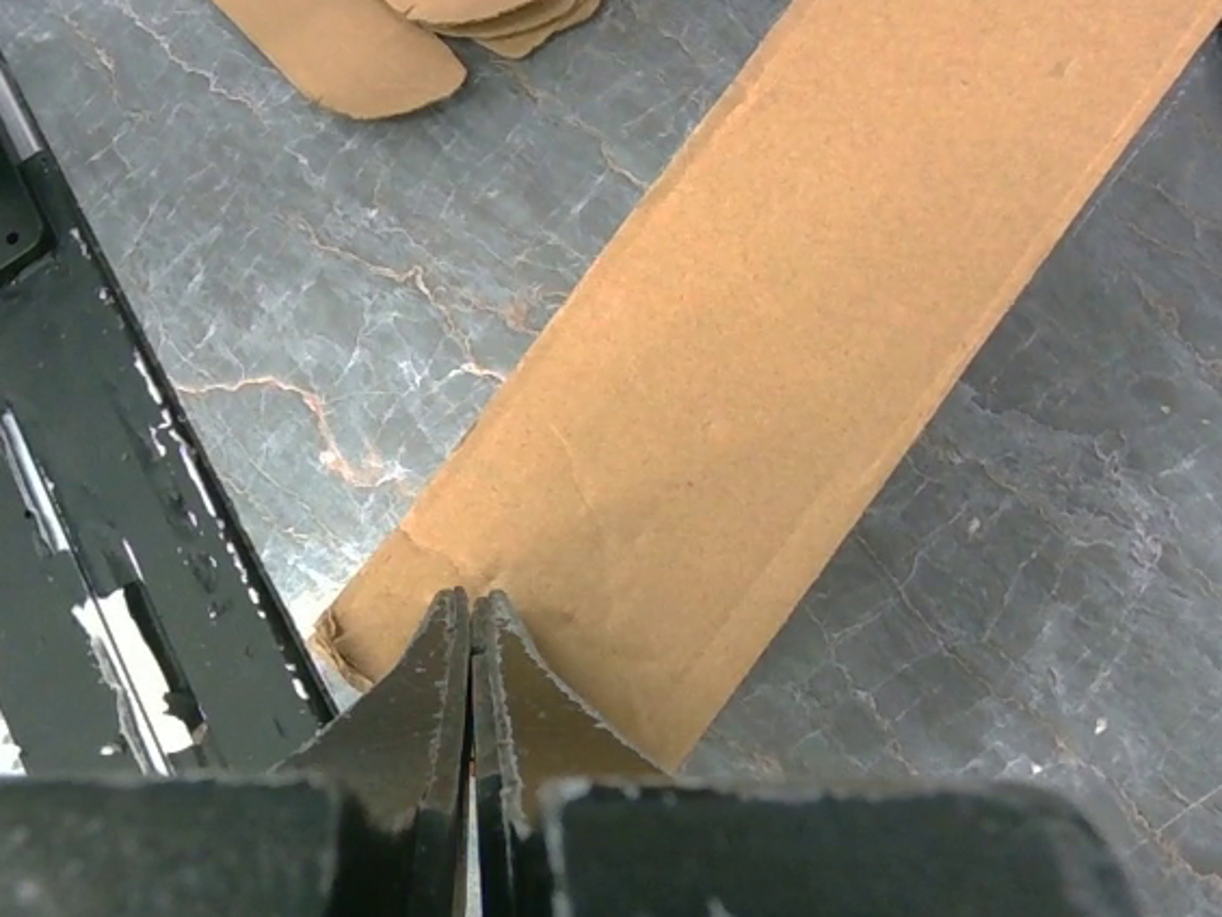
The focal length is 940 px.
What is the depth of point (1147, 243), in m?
0.324
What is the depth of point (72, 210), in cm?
41.7
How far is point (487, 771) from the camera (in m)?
0.081
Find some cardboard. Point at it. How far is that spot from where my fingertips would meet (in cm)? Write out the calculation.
Where the fingertips would meet: at (472, 608), depth ≈ 15.0 cm
Cardboard: at (656, 487), depth ≈ 15.5 cm
Ahead = object depth − fingertip depth = 15.5 − 15.0 = 0.5 cm
Right of the fingertips ≈ 3.0 cm
Down from the fingertips ≈ -1.9 cm
Distance = √(ahead² + right² + down²) = √(0.5² + 3.0² + (-1.9)²) = 3.6 cm
